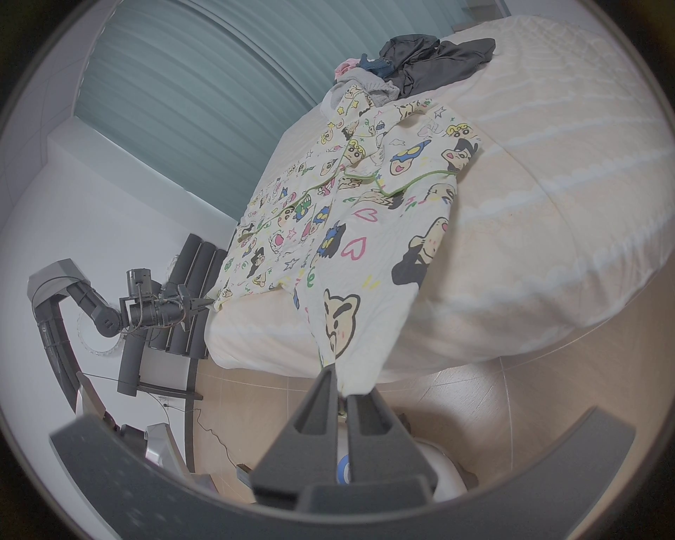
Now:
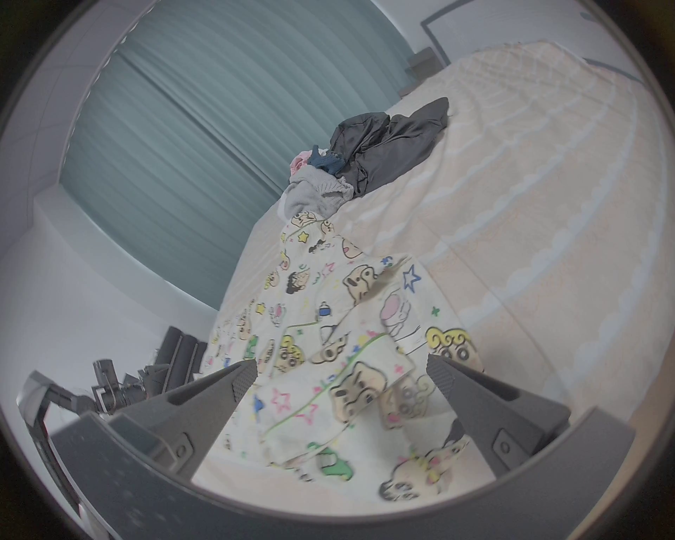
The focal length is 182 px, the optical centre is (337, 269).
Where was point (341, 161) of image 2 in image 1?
[391, 67]
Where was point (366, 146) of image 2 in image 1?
[415, 59]
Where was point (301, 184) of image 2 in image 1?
[349, 83]
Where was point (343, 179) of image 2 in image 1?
[390, 82]
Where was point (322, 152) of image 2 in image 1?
[370, 60]
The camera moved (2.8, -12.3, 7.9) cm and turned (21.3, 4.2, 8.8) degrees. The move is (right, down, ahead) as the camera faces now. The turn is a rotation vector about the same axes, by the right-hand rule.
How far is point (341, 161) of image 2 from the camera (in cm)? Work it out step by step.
Same point in image 1: (391, 67)
Lens distortion: too large to triangulate
Estimated depth: about 38.3 cm
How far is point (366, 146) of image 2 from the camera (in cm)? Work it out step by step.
Same point in image 1: (415, 59)
Lens distortion: too large to triangulate
Estimated depth: about 36.4 cm
